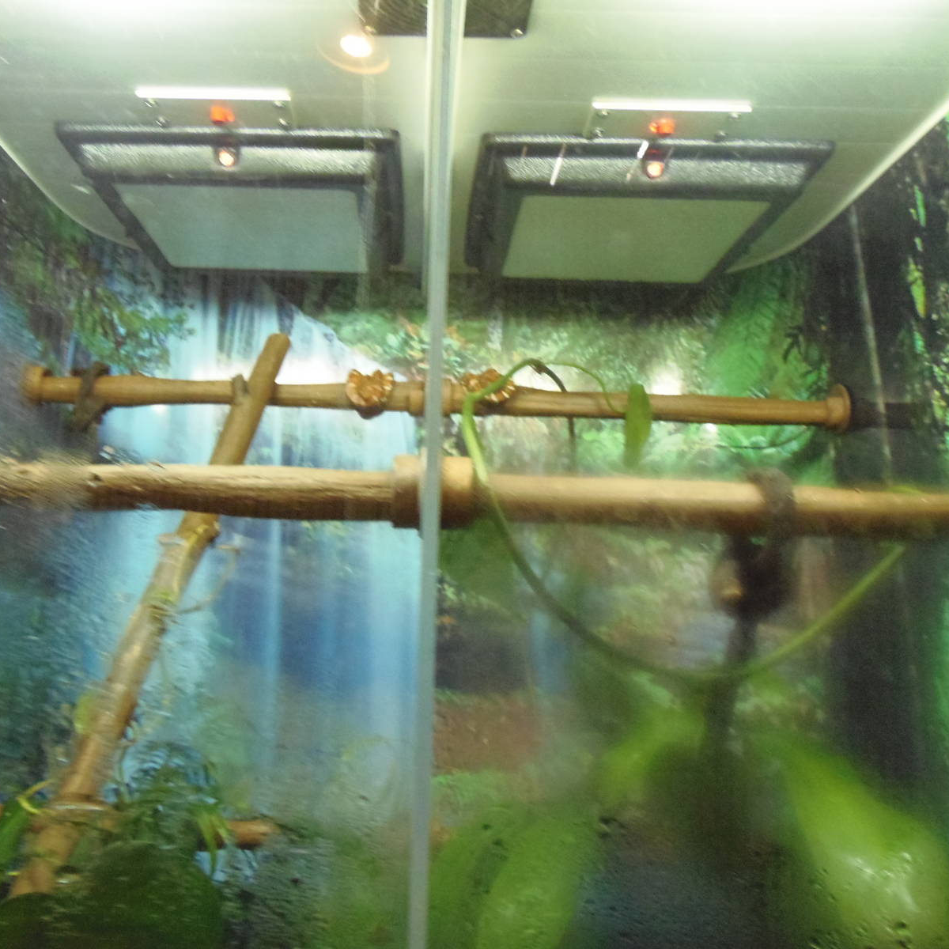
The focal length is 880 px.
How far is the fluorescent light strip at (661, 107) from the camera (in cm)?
79.1
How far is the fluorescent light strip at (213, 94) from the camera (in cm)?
79.6
